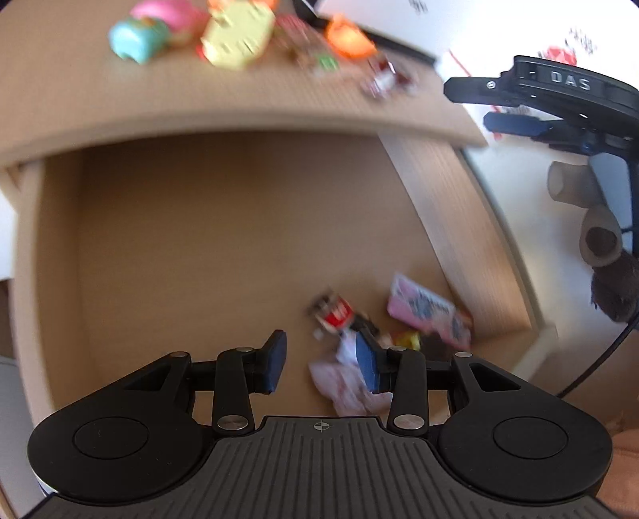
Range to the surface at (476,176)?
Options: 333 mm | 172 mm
333 mm
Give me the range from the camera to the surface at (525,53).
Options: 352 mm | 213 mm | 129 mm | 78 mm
213 mm
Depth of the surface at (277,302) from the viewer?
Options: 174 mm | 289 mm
289 mm
